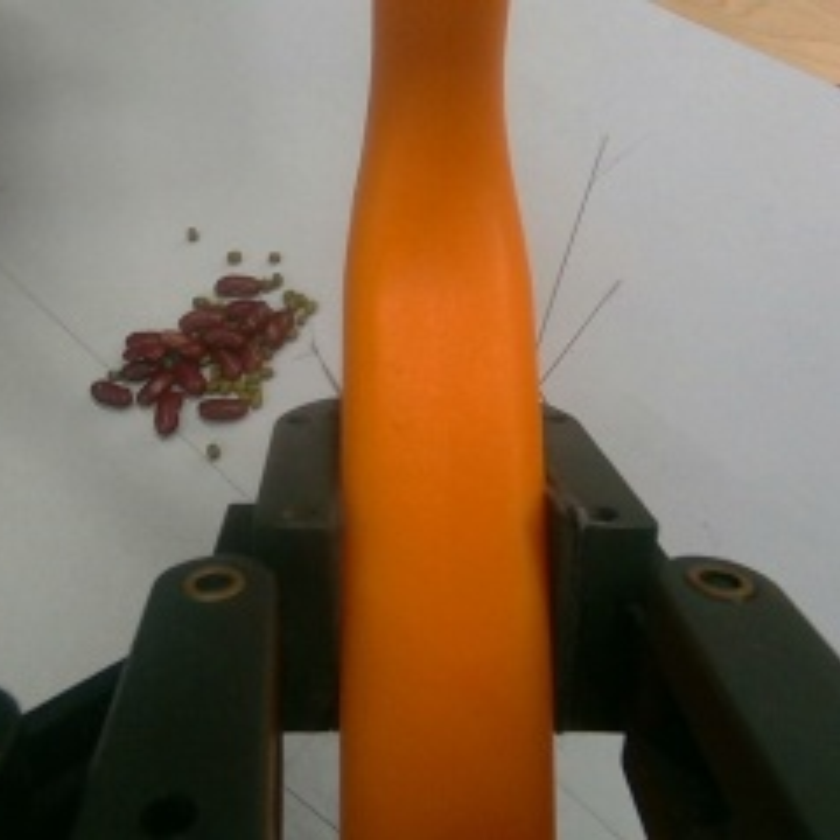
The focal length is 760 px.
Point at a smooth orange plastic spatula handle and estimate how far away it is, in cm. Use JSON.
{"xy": [449, 743], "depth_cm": 7.4}
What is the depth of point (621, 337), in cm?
26.3
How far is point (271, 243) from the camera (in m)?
0.289
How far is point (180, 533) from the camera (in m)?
0.232
